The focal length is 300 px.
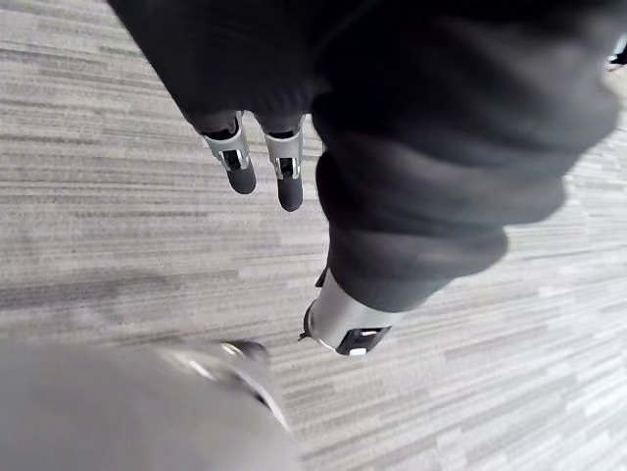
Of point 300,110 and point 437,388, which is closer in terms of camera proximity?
point 300,110

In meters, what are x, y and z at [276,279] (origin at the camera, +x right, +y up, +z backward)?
(-0.092, -0.064, -0.590)

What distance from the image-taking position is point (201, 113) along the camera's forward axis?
10.2 cm

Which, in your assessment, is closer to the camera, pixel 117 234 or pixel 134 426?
pixel 134 426

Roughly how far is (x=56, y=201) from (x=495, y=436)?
3.536 ft

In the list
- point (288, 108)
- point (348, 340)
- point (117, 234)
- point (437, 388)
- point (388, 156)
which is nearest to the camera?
point (388, 156)

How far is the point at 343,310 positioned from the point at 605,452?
4.583 ft

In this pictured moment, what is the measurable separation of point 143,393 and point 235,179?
0.142m

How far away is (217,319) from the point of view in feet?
1.765

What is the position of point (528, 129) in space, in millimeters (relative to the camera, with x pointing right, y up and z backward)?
(38, 22, -55)

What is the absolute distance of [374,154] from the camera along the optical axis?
0.064 m

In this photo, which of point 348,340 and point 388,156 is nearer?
point 388,156

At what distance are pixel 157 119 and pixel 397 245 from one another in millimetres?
626

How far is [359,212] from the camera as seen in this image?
7.6cm

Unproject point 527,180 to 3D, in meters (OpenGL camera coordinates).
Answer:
(0.046, 0.015, -0.067)

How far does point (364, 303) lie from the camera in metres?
0.100

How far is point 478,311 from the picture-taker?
2.642 ft

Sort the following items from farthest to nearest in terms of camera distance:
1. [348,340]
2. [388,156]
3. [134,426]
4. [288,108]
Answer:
[134,426], [348,340], [288,108], [388,156]

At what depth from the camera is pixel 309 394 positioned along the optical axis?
583mm

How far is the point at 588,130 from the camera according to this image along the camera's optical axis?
60 mm

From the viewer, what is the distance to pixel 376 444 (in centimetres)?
62.7

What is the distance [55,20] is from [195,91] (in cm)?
71.1

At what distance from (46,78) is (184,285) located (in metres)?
0.422
